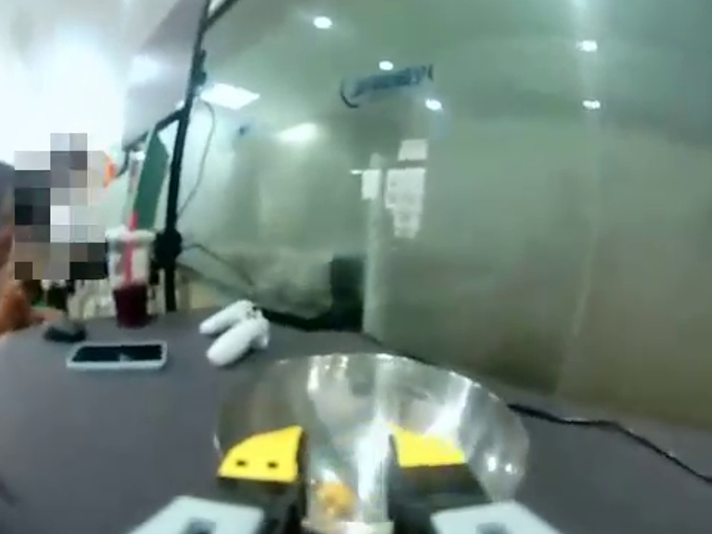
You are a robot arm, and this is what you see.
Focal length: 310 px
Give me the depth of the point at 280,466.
about 7.1 cm
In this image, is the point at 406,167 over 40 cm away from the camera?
yes
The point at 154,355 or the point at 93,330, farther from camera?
the point at 93,330
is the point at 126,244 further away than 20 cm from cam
yes
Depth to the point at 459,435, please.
about 20.3 cm
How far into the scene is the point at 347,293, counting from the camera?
about 69.2 cm
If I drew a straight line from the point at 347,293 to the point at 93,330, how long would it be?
about 54.8 cm
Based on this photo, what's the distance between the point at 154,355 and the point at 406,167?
about 53.3 cm
